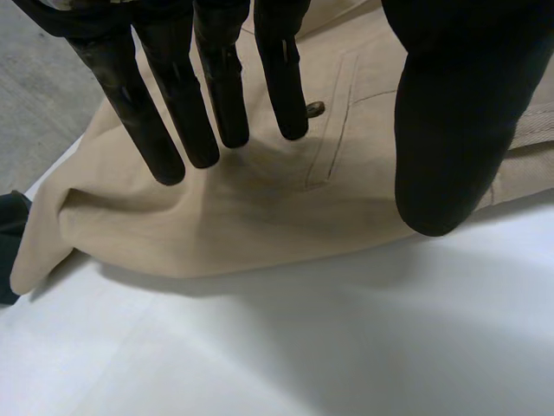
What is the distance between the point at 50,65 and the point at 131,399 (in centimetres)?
64.8

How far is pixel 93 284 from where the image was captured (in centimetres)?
24.5

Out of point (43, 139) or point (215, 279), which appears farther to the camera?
point (43, 139)

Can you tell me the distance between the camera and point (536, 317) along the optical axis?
0.127m

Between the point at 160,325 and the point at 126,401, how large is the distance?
39 millimetres

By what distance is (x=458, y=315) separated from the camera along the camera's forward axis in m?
0.136

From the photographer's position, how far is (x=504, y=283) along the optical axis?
0.138 m

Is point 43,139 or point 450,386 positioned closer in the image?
point 450,386

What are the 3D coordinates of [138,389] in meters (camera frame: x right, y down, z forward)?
(-0.070, 0.090, 0.169)

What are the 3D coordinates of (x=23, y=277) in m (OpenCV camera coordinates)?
(-0.200, 0.052, 0.264)

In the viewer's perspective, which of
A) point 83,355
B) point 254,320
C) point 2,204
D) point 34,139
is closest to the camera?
point 254,320

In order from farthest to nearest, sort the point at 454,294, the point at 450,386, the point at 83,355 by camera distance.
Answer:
the point at 83,355, the point at 454,294, the point at 450,386

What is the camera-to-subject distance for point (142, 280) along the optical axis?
222mm

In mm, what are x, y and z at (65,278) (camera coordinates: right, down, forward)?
(-170, 54, 270)

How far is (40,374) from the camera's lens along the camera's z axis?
212 mm

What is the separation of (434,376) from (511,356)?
1.08 inches

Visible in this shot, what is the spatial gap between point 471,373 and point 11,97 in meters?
0.726

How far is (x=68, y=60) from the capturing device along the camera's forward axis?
617 mm

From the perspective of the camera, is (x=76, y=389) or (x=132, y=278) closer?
(x=76, y=389)

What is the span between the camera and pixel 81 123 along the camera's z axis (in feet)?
2.117

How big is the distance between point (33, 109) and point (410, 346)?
701 millimetres

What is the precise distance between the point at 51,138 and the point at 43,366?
1.734ft

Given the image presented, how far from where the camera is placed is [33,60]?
1.907ft
